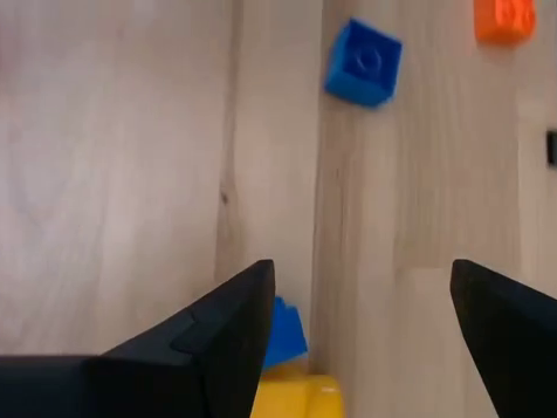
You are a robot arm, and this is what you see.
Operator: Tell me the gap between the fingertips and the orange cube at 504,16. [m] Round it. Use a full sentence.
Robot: Right now, the orange cube at 504,16 is 0.21 m from the gripper tips.
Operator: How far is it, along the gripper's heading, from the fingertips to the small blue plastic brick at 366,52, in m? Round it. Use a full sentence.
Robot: Projected onto the approach axis, the distance from the fingertips to the small blue plastic brick at 366,52 comes to 0.11 m.
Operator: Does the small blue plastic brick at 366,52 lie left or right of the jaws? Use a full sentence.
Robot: Relative to the gripper, the small blue plastic brick at 366,52 is on the right.
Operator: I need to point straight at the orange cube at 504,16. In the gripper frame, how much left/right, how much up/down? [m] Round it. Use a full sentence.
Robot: The in-plane displacement from the gripper axis to the orange cube at 504,16 amounts to 0.10 m right and 0.09 m up.
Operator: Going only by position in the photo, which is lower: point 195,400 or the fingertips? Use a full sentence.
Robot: Point 195,400 is lower in the photo.
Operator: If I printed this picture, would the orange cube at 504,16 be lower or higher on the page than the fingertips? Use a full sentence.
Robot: The orange cube at 504,16 is higher in the picture.
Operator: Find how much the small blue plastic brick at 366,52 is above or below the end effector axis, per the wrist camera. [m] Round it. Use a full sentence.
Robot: In the wrist camera image, the vertical offset of the small blue plastic brick at 366,52 from the gripper's pointing line is 0.07 m up.
